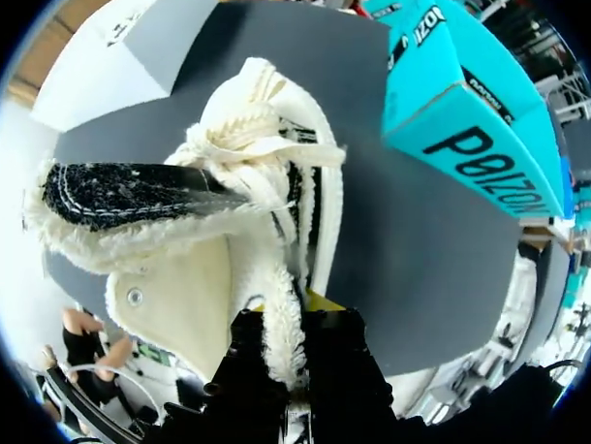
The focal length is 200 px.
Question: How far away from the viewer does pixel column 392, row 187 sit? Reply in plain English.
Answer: From the viewpoint of this photo, pixel column 392, row 187 is 9.6 inches away.

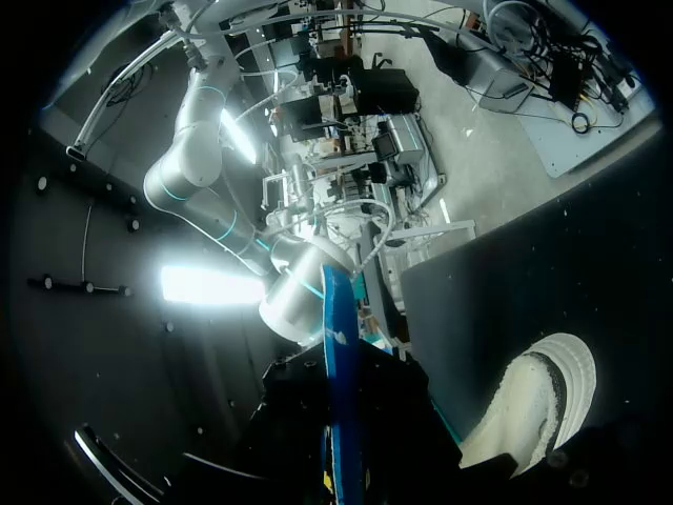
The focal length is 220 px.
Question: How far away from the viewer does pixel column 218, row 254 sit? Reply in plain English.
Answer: From the viewpoint of this photo, pixel column 218, row 254 is 105.2 inches away.

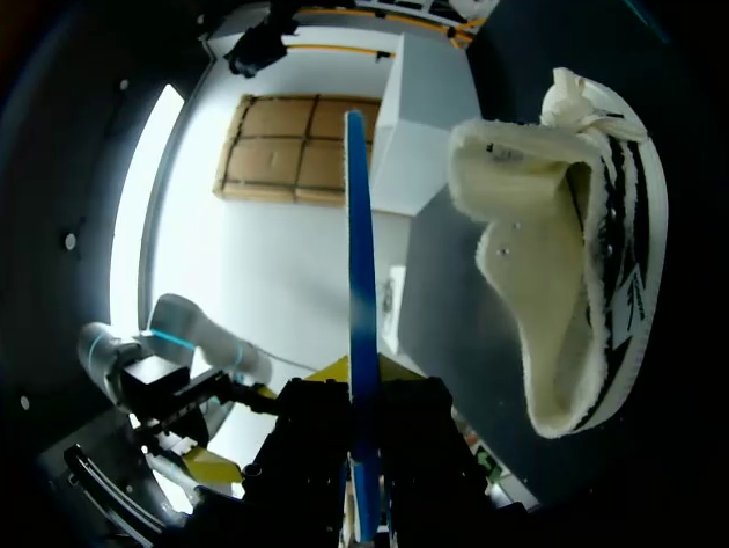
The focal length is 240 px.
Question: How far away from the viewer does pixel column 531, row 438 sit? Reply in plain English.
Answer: From the viewpoint of this photo, pixel column 531, row 438 is 5.9 inches away.

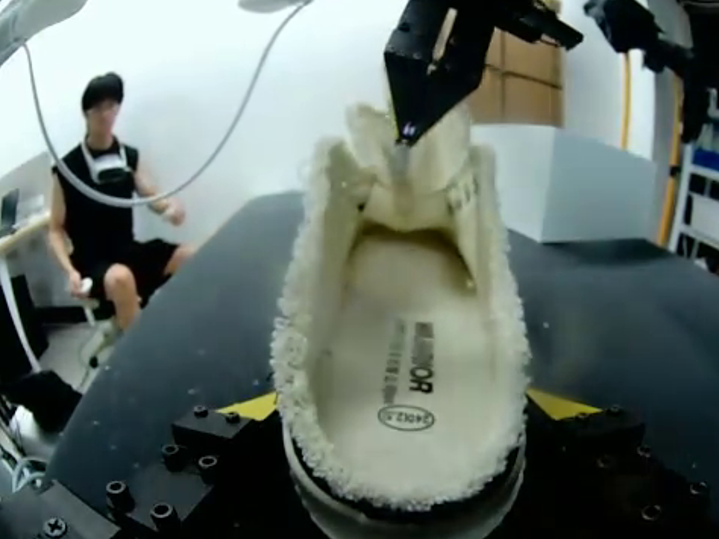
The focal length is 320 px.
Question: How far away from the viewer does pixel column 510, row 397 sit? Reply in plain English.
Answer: From the viewpoint of this photo, pixel column 510, row 397 is 2.8 inches away.

